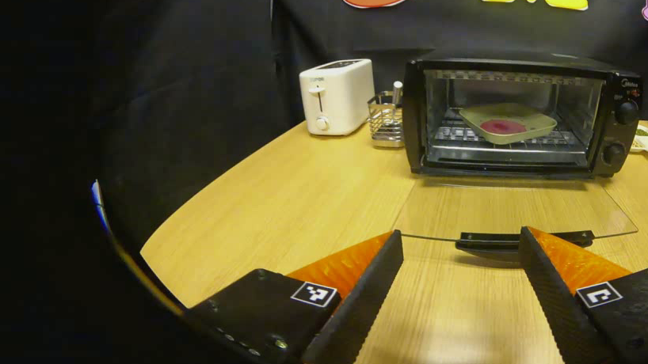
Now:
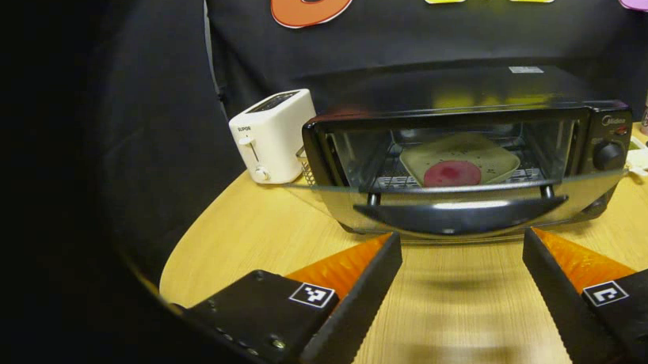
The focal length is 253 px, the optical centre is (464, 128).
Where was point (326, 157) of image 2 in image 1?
[419, 91]
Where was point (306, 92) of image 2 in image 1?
[368, 62]
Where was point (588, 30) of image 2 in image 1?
[614, 37]
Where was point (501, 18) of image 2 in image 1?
[541, 20]
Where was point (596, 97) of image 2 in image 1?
[617, 68]
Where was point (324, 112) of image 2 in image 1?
[418, 60]
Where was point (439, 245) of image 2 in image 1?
[487, 183]
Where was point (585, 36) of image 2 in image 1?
[610, 41]
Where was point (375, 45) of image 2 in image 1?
[433, 31]
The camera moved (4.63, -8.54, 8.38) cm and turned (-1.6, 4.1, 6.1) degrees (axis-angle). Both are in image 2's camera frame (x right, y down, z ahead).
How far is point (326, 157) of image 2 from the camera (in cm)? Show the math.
Match in image 1: (419, 91)
Lens distortion: too large to triangulate
Depth ≈ 22.1 cm
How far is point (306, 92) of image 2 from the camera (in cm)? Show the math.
Match in image 1: (368, 62)
Lens distortion: too large to triangulate
Depth ≈ 47.0 cm
